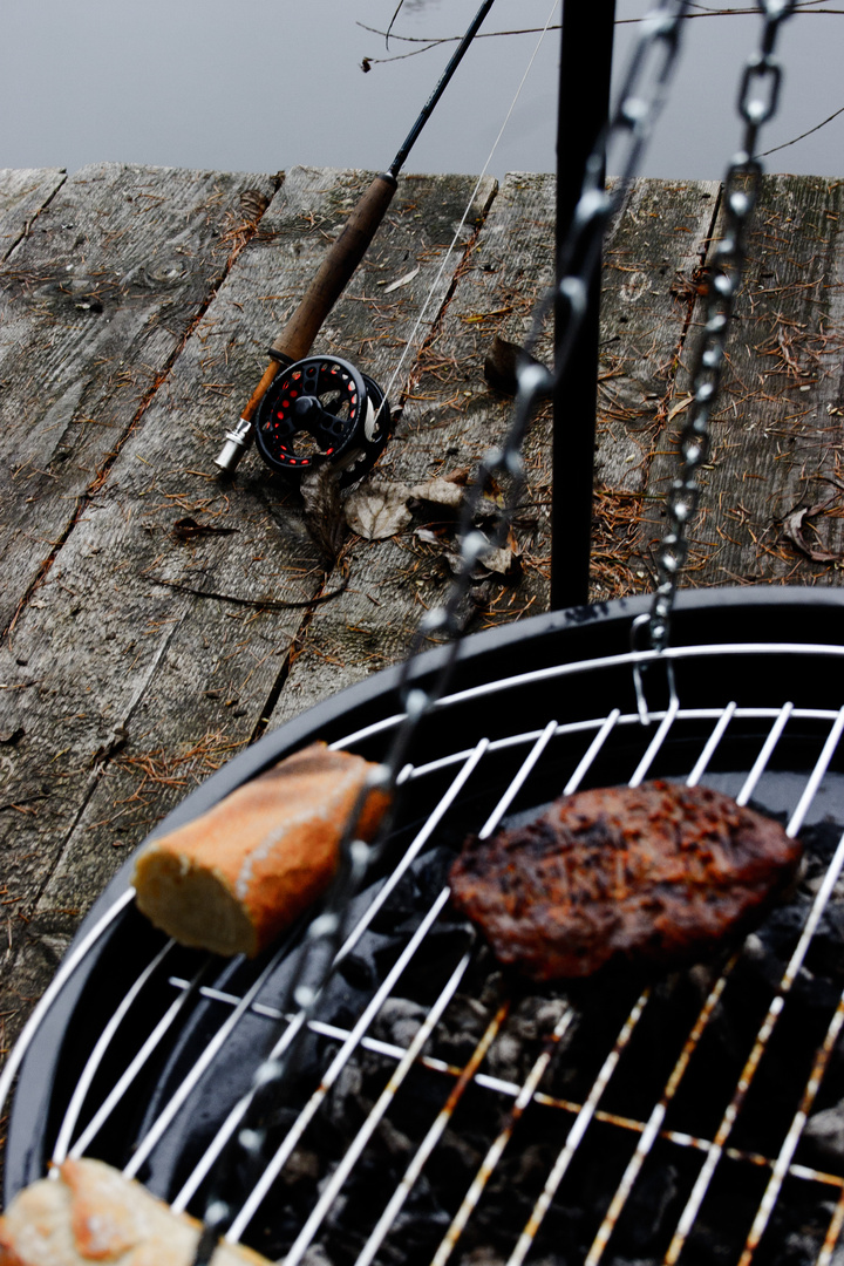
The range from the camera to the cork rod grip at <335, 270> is 1.133 meters.
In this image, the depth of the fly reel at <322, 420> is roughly 1.094 meters.
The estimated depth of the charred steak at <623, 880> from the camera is 0.673 meters.
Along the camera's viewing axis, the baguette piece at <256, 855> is 0.674 meters out.
